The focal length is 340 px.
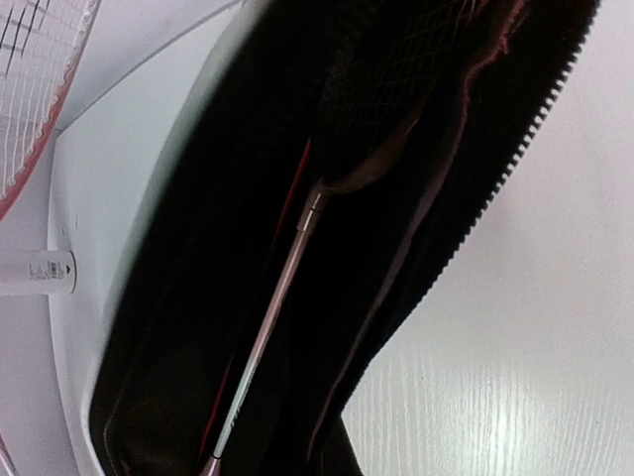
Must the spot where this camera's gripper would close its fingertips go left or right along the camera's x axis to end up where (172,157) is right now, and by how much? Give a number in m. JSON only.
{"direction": "left", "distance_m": 0.137}

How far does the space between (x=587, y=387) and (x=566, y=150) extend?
0.466 feet

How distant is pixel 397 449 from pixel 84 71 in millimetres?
592

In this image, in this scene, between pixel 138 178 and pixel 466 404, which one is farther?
pixel 138 178

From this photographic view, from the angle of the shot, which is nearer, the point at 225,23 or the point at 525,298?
the point at 525,298

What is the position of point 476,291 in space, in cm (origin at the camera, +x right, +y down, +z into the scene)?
(9.8, 3.1, 18.2)

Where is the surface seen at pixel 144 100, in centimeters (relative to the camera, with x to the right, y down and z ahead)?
(-20.1, -16.7, 35.7)

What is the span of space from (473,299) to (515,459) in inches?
4.44

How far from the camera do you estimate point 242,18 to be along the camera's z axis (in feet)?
0.95

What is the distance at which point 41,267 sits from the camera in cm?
37.3

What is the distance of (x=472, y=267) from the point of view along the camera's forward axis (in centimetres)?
18.4

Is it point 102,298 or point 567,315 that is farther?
point 102,298

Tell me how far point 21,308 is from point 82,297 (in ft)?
0.63

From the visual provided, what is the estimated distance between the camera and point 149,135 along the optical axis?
13.50 inches

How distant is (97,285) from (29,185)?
0.31m

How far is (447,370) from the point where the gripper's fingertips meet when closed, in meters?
0.13

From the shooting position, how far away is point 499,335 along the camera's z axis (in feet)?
0.57

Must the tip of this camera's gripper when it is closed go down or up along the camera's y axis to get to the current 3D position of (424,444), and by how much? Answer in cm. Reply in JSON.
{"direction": "down", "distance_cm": 8.3}

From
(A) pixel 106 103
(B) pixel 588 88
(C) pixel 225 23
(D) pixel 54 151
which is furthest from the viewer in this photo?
(D) pixel 54 151

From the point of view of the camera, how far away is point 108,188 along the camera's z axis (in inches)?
14.97

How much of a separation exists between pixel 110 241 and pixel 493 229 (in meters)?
0.40

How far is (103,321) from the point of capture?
374mm

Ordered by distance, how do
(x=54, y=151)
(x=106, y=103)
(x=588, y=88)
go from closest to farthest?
(x=588, y=88)
(x=106, y=103)
(x=54, y=151)

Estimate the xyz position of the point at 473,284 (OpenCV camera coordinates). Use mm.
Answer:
(96, 27, 183)

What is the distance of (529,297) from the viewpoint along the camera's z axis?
16.6 centimetres

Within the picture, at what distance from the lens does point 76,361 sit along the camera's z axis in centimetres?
42.1

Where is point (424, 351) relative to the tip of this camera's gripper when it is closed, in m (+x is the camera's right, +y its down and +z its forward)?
(0.071, 0.017, 0.101)
